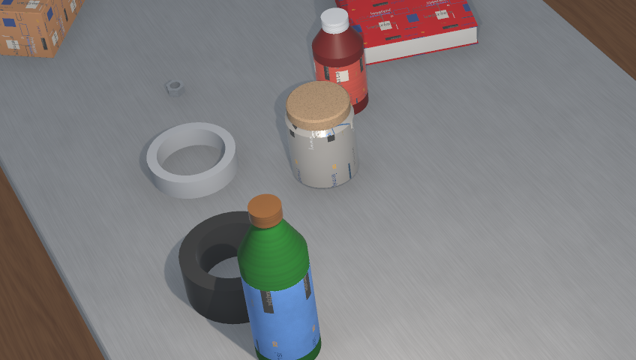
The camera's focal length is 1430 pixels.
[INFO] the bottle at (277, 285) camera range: 1.27 metres.
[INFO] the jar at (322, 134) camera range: 1.47 metres.
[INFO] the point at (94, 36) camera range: 1.77 metres.
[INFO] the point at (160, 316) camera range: 1.42 metres.
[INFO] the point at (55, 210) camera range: 1.55 metres.
